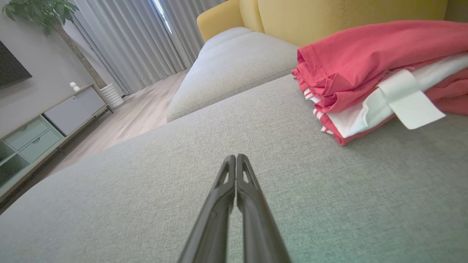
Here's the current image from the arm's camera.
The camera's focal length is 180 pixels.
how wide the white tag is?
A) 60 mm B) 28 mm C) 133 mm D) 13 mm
B
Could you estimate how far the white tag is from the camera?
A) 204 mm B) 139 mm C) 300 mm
B
